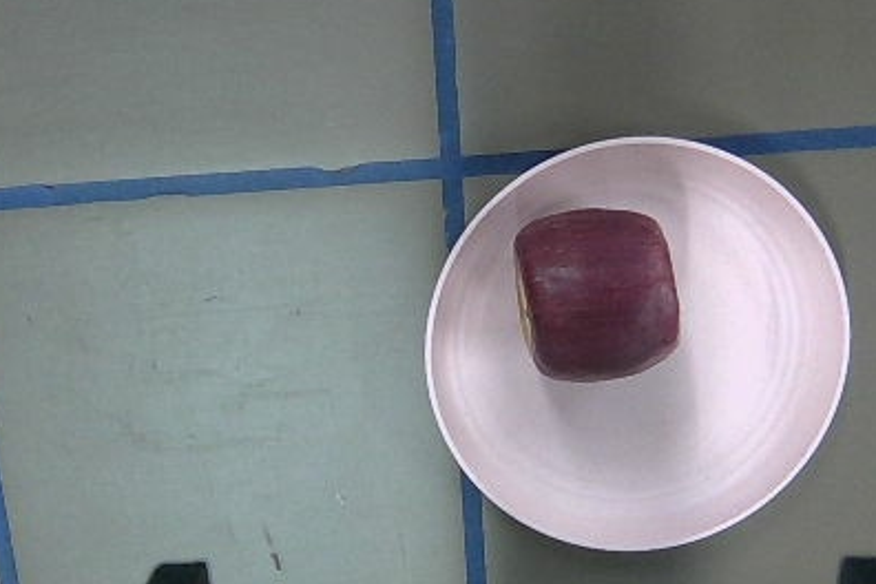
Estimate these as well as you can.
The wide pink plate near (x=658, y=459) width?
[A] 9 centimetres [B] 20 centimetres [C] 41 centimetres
B
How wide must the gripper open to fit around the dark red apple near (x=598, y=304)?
6 centimetres
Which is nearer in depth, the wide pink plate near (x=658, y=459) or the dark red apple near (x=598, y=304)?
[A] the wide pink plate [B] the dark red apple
B
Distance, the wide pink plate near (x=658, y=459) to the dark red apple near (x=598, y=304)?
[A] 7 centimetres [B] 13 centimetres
B
